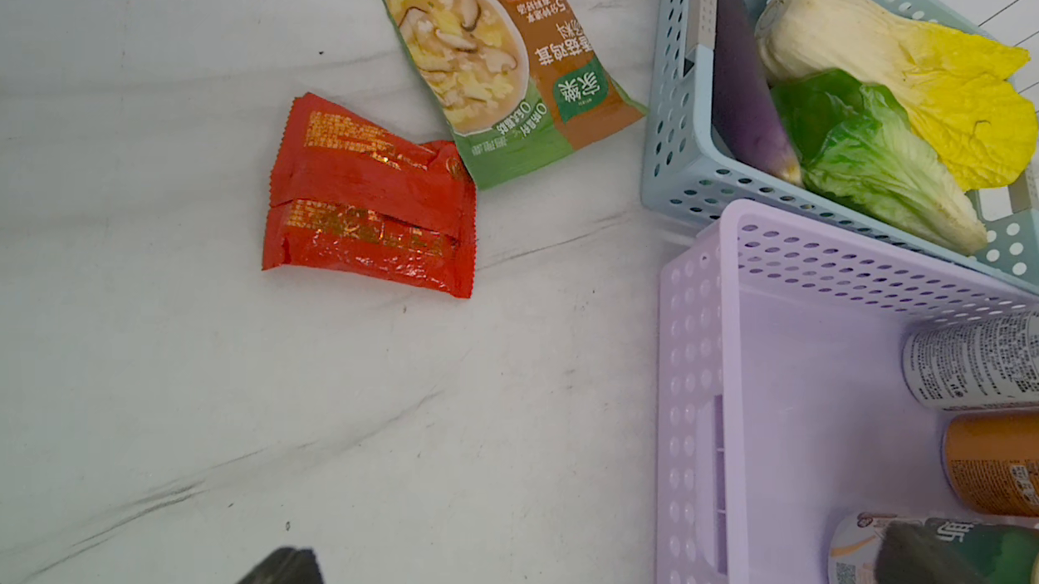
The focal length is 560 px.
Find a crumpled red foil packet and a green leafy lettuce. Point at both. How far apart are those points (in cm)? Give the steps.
Crumpled red foil packet: pixel (364, 198), depth ≈ 26.0 cm
Green leafy lettuce: pixel (865, 154), depth ≈ 33.0 cm
Gap across the image ≈ 27.3 cm
Depth gap = 33.0 - 26.0 = 7.0 cm
Total distance = sqrt(gap across the image^2 + depth gap^2) = sqrt(27.3^2 + 7.0^2) = 28.2 cm
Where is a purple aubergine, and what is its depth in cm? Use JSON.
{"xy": [744, 94], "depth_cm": 34.6}
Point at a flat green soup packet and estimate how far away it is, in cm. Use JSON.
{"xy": [492, 50], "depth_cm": 33.5}
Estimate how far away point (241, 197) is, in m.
0.26
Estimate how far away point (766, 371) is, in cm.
36.3
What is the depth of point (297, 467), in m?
0.24
